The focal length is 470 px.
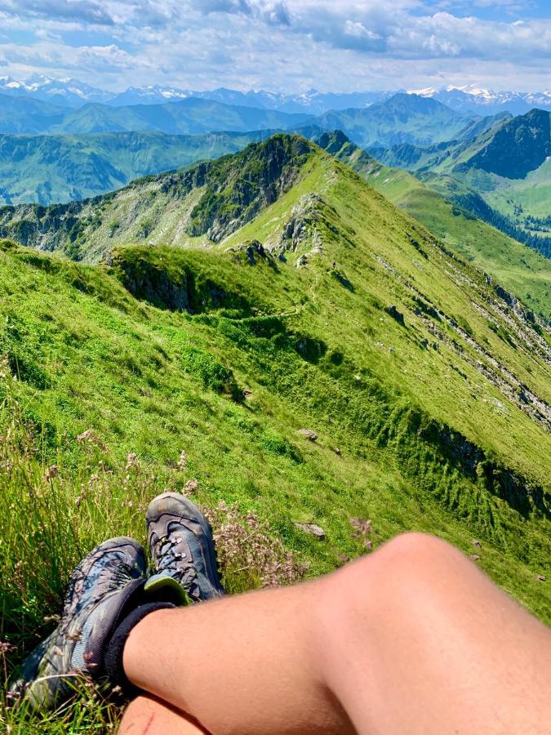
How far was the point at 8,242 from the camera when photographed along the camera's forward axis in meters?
18.6

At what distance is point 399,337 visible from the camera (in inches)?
1705

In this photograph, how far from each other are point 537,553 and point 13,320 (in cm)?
3162

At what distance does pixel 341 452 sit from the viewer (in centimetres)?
2473

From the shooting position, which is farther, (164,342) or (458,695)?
(164,342)

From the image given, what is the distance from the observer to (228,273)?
30250 mm

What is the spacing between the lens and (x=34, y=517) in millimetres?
3539

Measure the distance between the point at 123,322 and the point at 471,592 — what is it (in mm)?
18246

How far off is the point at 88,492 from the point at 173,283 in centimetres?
2347

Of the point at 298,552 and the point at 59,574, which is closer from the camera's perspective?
the point at 59,574

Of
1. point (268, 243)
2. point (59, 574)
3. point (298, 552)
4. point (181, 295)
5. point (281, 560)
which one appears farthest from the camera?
point (268, 243)

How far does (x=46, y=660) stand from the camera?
122 inches

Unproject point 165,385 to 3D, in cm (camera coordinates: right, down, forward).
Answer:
(-399, 64, 1683)

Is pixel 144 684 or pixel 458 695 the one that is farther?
pixel 144 684

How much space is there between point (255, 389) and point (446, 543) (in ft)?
68.9

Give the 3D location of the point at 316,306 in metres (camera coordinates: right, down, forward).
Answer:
(3.07, -4.57, 34.94)

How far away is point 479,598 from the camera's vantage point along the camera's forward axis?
2.37m

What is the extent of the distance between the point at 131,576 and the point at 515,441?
4440cm

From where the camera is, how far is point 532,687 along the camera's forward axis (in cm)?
198

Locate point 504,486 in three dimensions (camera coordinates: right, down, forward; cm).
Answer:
(1532, 796, 3117)

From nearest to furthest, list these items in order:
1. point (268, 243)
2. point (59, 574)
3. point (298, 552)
point (59, 574) < point (298, 552) < point (268, 243)

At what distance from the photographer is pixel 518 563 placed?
2761 cm

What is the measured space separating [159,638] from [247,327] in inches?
973
